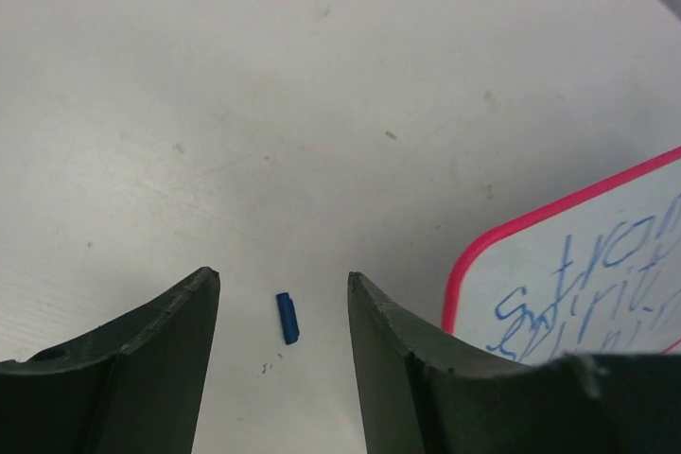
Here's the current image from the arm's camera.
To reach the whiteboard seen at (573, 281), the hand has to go right.
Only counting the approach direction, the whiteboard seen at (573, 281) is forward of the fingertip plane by 2.4 inches.
